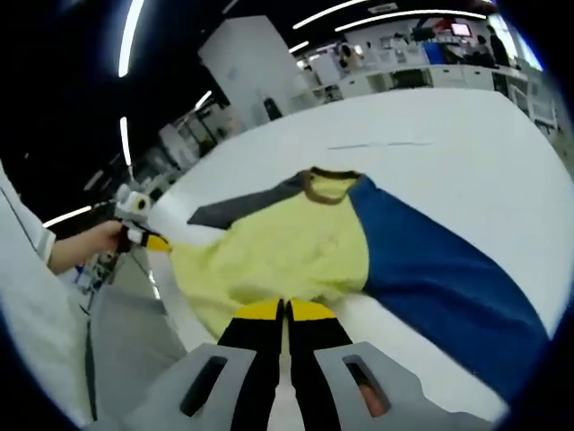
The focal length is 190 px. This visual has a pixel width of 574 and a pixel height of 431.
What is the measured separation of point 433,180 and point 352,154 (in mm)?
215

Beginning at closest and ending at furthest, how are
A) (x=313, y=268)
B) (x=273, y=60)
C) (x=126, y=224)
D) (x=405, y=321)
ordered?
(x=405, y=321)
(x=313, y=268)
(x=126, y=224)
(x=273, y=60)

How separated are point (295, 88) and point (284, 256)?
9.087ft

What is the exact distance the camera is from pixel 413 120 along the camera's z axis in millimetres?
400

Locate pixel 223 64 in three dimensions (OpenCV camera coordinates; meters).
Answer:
(-1.047, -2.615, 2.407)

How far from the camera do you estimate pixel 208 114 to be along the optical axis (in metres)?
3.889

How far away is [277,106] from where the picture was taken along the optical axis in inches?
104.78

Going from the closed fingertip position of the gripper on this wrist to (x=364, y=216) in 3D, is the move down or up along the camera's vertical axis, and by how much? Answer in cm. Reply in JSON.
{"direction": "up", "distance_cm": 5.3}

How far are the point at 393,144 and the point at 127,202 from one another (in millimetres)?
615

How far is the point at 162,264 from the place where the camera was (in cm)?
49.9

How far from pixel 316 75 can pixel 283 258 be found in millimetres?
2678

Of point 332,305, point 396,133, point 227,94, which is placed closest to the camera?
point 332,305

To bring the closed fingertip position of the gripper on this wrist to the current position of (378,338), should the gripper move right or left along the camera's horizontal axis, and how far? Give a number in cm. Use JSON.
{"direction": "right", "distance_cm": 8.3}

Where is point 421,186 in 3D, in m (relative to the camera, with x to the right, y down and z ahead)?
(0.222, -0.047, 0.248)

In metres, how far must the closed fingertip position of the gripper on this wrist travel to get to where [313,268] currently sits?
0.116

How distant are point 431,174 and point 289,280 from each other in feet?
0.955

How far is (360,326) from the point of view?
0.165 m

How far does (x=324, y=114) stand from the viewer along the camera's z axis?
2.683 feet

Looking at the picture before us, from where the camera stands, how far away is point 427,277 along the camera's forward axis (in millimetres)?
152

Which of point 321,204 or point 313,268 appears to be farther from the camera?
point 321,204

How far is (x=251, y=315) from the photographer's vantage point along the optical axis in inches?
3.41

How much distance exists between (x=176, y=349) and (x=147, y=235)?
0.744ft

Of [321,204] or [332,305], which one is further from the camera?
[321,204]

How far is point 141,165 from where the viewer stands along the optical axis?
4.051m

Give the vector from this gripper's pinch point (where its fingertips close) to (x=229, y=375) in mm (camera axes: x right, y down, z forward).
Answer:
(-29, -3, -84)

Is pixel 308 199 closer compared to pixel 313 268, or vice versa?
pixel 313 268

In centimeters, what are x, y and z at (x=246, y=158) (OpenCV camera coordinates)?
(-17.8, -26.5, 85.0)
